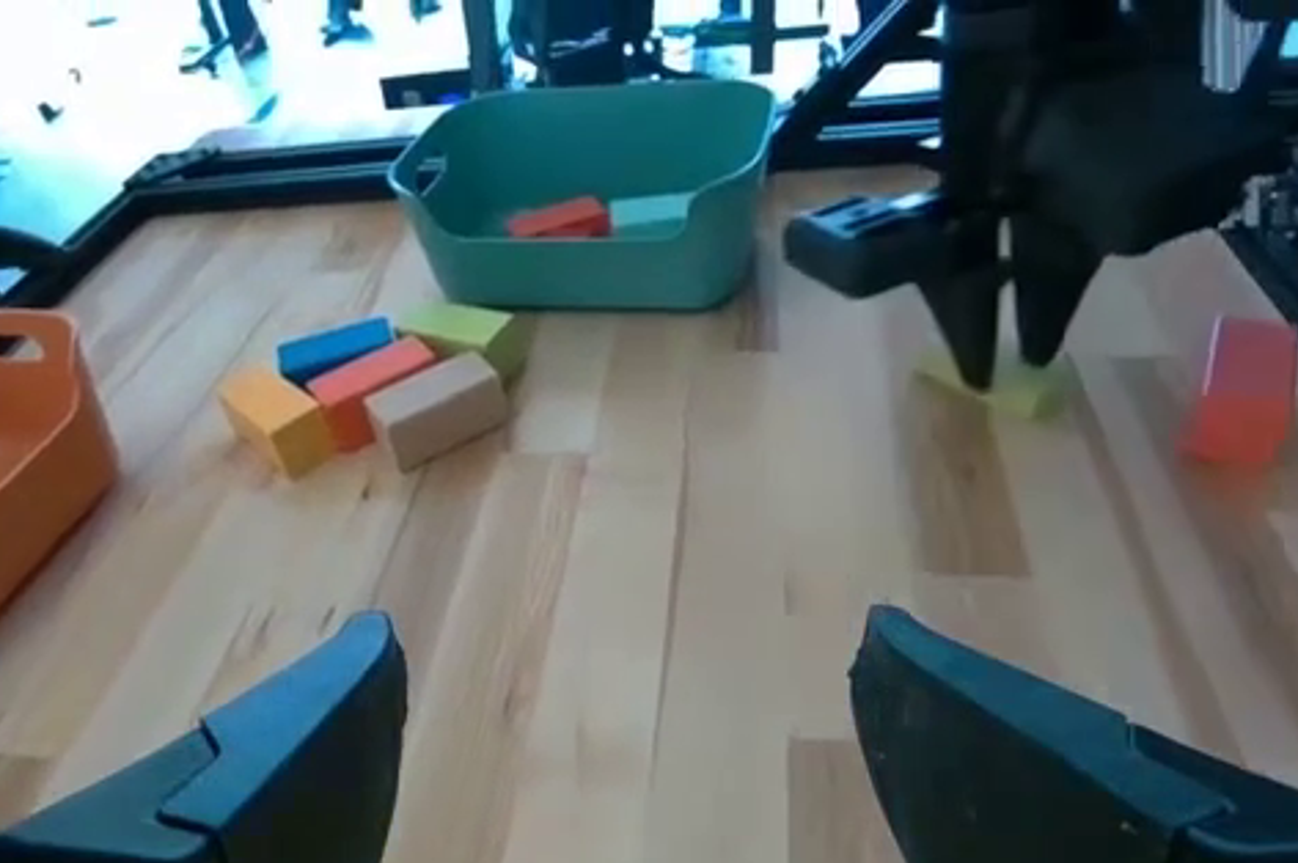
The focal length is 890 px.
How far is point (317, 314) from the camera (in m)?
0.562
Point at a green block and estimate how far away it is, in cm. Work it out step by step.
Pixel: (460, 328)
Endpoints: (401, 319), (526, 351)
Apparent span = sqrt((526 - 401)^2 + (351 - 319)^2) = 129 px
Real span ≈ 7.0 cm
Depth = focal length * real span / apparent span = 890 * 7.0 / 129 = 48.3 cm
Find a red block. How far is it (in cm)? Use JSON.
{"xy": [1241, 416], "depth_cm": 34.3}
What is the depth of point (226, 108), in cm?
321.2
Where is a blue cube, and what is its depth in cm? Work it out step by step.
Pixel: (320, 353)
Endpoints: (278, 368), (395, 336)
Apparent span = sqrt((395 - 278)^2 + (368 - 336)^2) = 121 px
Real span ≈ 6.3 cm
Depth = focal length * real span / apparent span = 890 * 6.3 / 121 = 46.3 cm
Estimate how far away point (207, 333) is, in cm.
56.4
